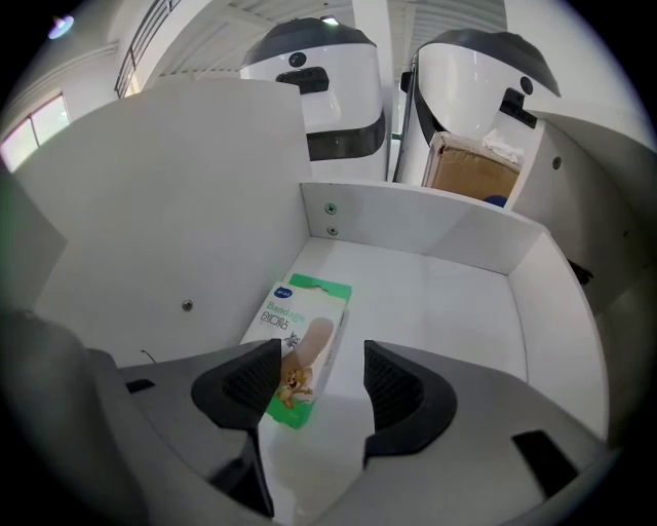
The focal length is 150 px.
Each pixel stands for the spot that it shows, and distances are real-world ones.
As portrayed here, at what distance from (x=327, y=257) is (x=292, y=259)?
0.156ft

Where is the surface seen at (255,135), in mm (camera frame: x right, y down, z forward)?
(-60, -110, 103)

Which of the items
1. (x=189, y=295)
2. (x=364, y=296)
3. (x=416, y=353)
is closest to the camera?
(x=416, y=353)

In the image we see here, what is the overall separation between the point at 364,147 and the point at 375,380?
23.91 inches

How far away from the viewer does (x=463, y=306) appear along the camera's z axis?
129 mm

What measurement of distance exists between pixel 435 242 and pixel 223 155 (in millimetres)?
213

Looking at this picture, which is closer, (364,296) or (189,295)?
(189,295)

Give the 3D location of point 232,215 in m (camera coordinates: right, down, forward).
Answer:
(-0.074, -0.039, 0.110)

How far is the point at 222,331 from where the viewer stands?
11.9cm

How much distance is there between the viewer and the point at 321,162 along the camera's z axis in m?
0.49

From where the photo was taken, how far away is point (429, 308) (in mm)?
138

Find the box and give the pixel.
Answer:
(300, 313)

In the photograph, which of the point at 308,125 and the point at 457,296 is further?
the point at 308,125

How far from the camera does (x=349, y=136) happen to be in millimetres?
420

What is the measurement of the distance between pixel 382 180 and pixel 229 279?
26.20 inches

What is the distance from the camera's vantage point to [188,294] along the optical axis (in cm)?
8.7

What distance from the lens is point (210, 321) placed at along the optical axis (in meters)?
0.11

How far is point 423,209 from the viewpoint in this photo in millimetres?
133
